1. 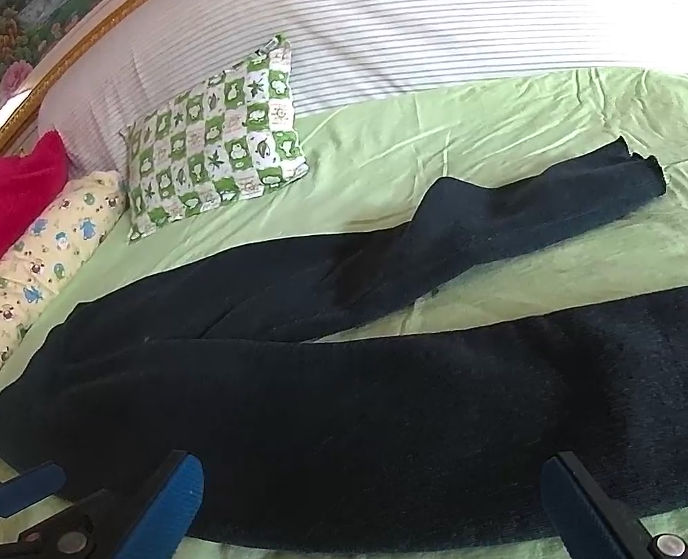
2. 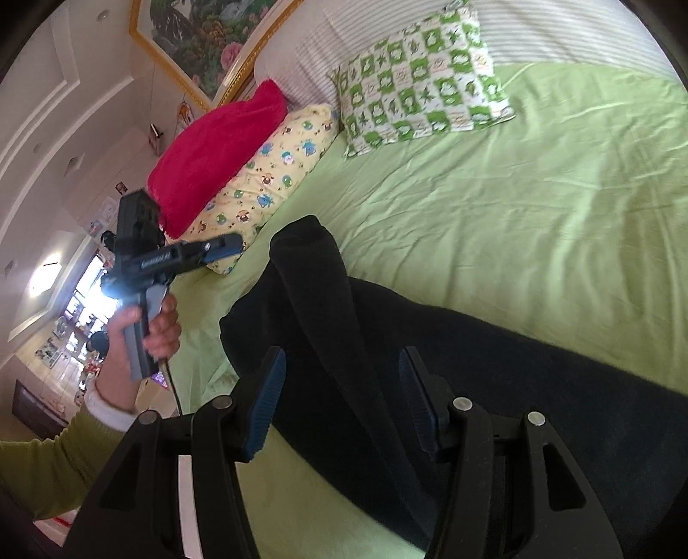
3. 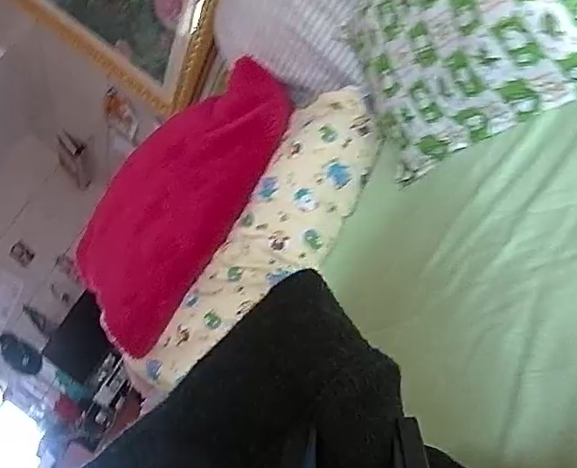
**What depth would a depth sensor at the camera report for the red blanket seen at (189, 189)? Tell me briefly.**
It's about 73 centimetres away.

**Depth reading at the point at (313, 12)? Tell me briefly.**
It's 65 centimetres away.

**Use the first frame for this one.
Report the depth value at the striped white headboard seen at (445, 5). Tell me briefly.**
Estimated at 48 centimetres.

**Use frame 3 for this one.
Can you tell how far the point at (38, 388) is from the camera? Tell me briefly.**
About 276 centimetres.

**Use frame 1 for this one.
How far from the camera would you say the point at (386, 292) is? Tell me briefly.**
It's roughly 27 centimetres from the lens.

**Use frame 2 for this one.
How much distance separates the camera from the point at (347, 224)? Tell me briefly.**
Its depth is about 35 centimetres.

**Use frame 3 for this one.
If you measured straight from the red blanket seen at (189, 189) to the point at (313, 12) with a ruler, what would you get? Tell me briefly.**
Roughly 29 centimetres in a straight line.

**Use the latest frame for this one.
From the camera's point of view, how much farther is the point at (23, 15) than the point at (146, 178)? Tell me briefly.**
It's 97 centimetres deeper.

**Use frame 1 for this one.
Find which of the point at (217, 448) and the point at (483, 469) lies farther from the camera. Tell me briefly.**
That's the point at (217, 448).

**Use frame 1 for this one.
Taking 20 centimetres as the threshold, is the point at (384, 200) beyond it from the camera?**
Yes.

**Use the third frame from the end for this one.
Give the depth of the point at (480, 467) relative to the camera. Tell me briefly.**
I'd say 14 centimetres.

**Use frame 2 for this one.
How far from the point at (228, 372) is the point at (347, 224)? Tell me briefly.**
I'd say 25 centimetres.

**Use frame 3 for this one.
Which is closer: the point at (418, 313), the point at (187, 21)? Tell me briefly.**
The point at (418, 313) is closer.

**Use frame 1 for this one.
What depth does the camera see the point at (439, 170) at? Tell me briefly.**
It's roughly 44 centimetres from the lens.

